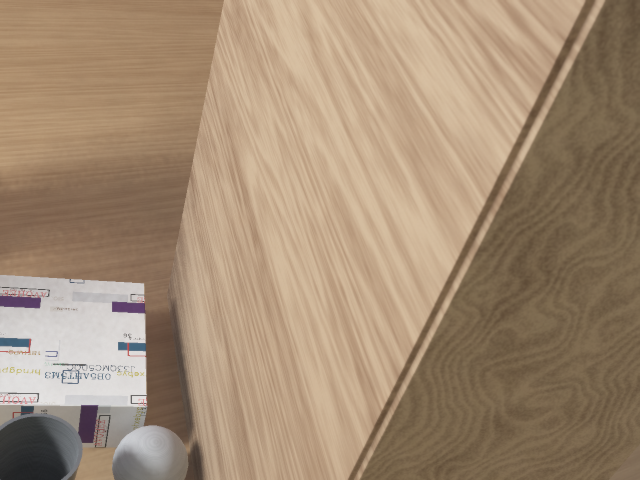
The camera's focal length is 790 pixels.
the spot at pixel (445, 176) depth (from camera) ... 318 mm
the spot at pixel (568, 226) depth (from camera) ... 305 mm
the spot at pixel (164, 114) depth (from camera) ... 1200 mm
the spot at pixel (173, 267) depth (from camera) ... 881 mm
